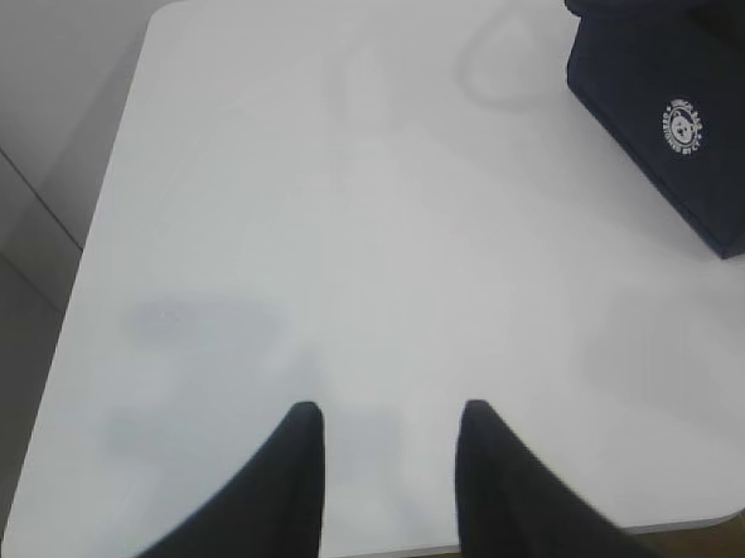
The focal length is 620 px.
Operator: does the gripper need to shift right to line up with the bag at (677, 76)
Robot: yep
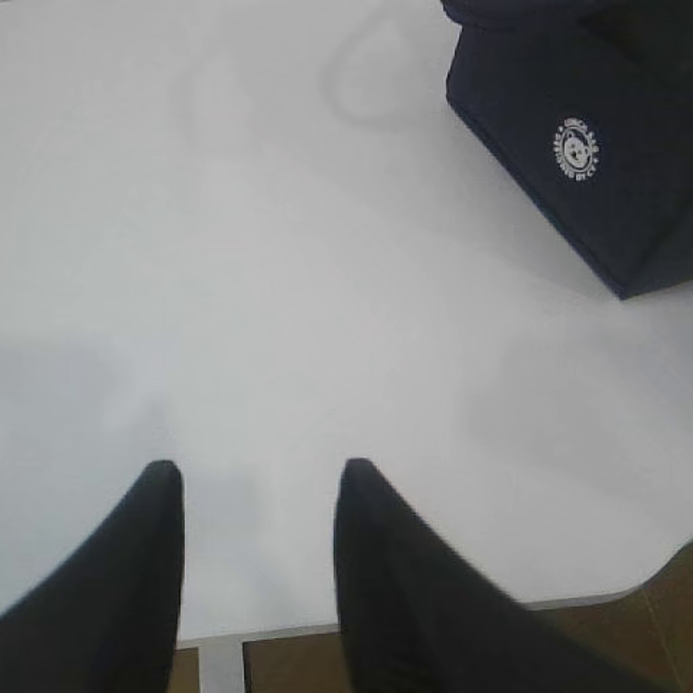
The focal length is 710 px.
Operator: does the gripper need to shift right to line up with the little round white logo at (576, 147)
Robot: yep
